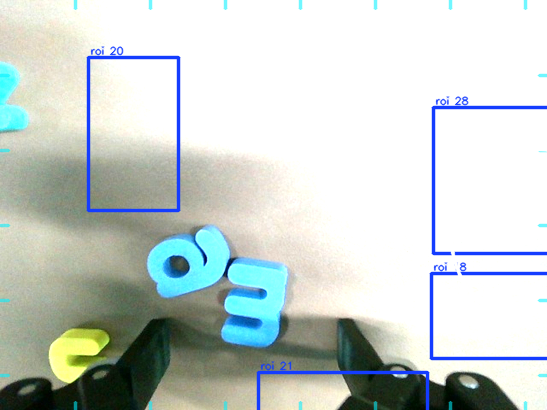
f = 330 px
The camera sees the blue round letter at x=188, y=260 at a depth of 13cm.
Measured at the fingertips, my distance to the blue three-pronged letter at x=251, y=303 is 3cm.
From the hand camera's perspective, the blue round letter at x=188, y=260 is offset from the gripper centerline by 4cm up.
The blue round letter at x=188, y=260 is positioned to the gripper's left.
